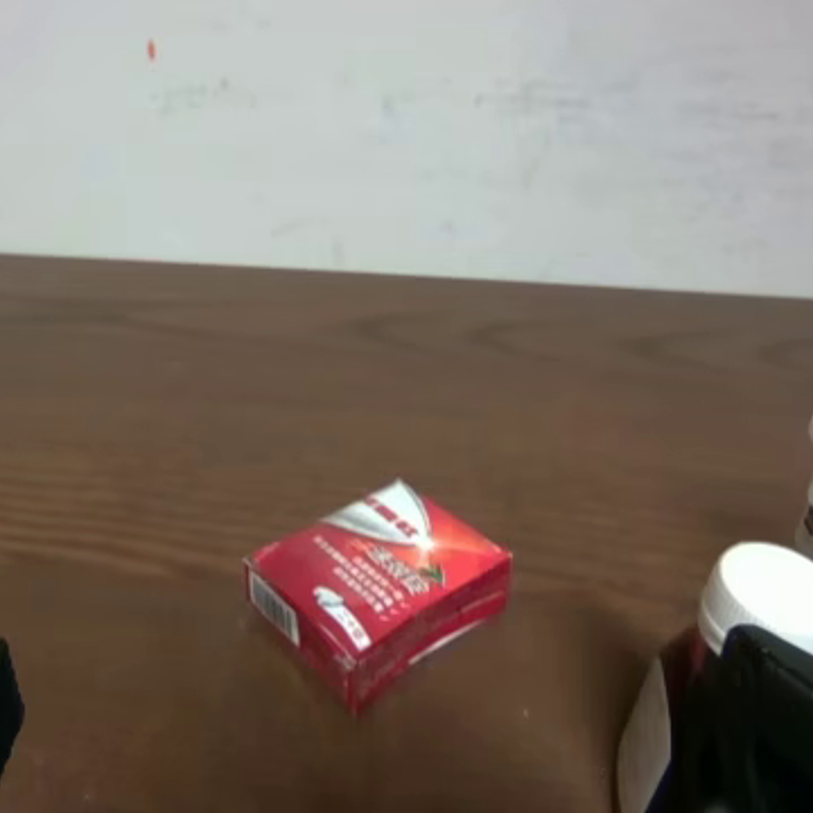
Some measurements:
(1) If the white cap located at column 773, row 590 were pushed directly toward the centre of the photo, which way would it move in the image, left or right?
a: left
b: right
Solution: a
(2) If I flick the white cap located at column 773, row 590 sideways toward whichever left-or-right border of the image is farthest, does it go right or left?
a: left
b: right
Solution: a
